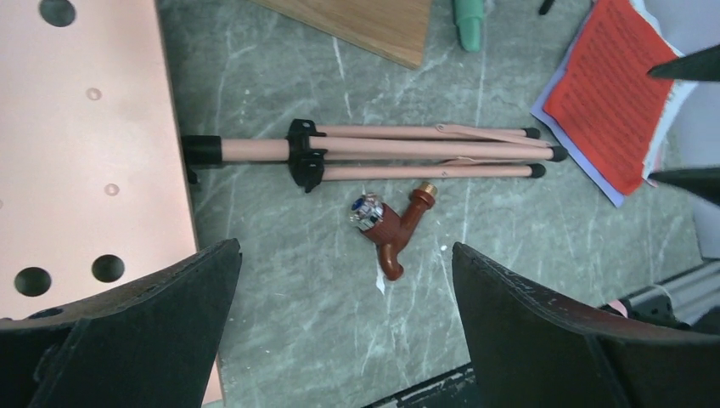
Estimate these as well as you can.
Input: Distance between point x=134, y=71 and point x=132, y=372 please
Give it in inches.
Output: Straight line: 8.8 inches.
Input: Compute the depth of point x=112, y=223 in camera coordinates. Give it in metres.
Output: Approximately 0.244 metres.
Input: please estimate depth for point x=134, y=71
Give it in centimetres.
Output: Its depth is about 23.7 centimetres.
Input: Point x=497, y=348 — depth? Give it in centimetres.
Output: Point x=497, y=348 sits about 9.9 centimetres away.
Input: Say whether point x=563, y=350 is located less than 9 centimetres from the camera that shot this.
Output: yes
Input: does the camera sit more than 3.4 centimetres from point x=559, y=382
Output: yes
